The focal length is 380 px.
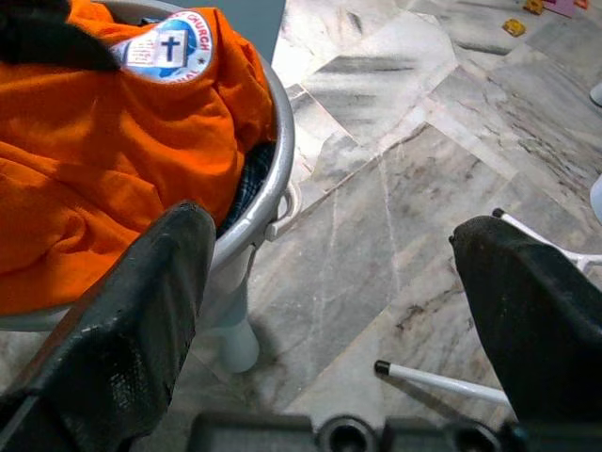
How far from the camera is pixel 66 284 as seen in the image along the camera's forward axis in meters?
0.210

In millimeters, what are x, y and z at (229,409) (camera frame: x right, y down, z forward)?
(-132, 347, 710)

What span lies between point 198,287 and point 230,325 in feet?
1.477

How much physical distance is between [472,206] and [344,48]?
64.0 cm

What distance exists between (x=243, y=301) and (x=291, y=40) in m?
0.950

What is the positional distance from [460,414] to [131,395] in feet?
2.771

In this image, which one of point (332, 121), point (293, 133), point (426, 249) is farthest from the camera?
point (332, 121)

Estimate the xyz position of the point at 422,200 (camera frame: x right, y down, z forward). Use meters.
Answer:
(0.317, -0.059, 0.982)

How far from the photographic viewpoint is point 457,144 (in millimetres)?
1085

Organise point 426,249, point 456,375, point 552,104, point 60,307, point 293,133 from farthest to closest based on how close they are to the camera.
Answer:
point 552,104, point 426,249, point 456,375, point 293,133, point 60,307

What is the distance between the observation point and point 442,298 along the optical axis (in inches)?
33.93

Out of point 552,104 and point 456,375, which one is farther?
point 552,104

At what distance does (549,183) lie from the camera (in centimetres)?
106.3

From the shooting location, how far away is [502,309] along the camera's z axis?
0.259ft

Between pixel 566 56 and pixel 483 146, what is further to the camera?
pixel 566 56

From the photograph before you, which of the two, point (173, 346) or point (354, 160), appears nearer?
point (173, 346)

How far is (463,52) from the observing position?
128.6 cm

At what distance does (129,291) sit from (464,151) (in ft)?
3.772

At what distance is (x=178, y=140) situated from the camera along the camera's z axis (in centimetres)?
26.8

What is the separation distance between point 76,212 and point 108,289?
0.675 ft

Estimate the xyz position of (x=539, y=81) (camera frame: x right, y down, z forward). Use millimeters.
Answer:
(801, -473, 1266)

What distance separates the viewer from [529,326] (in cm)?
7.0

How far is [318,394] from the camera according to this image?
73.4 centimetres
